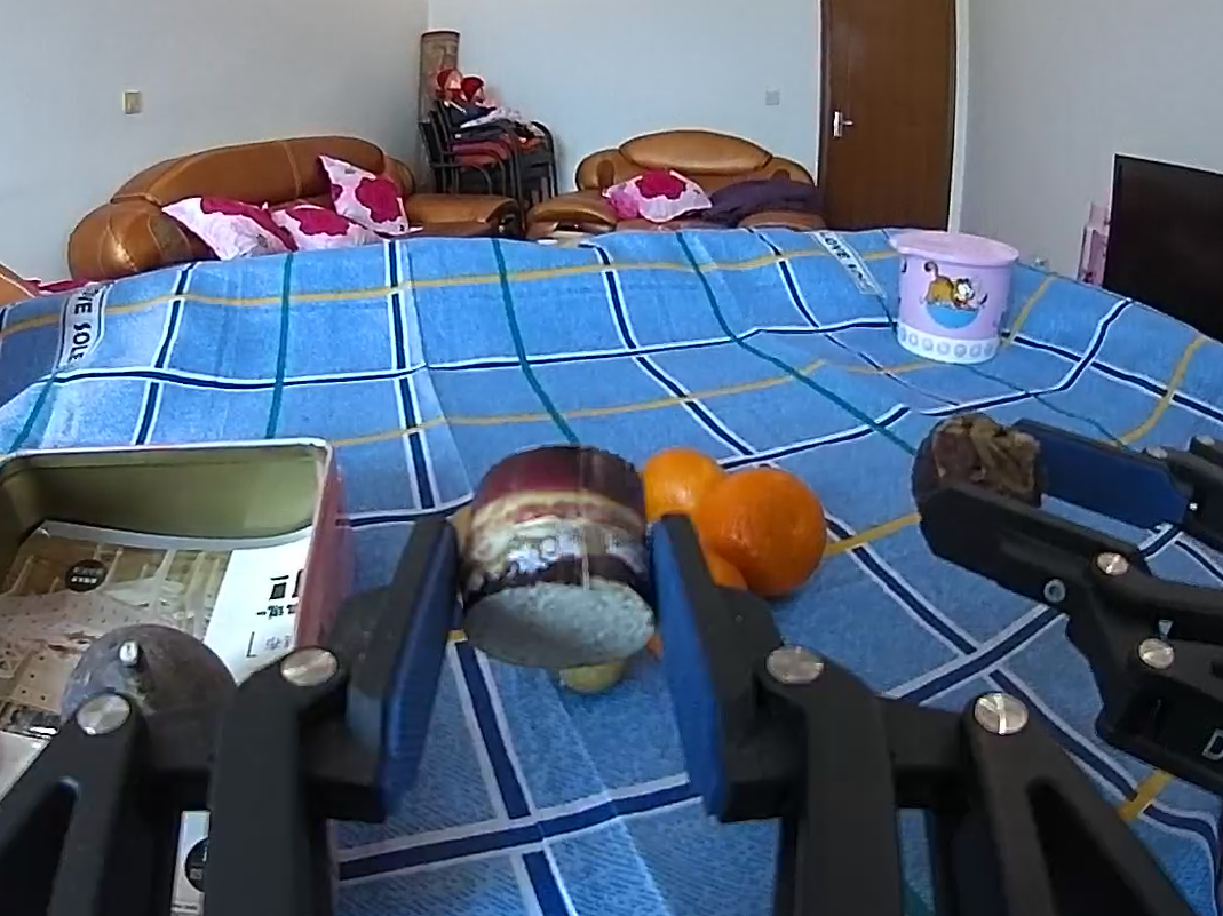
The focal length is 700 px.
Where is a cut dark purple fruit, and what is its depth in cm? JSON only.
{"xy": [556, 588], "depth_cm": 10.3}
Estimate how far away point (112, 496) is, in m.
0.24
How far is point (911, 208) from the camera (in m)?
3.94
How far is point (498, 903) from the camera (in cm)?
12.3
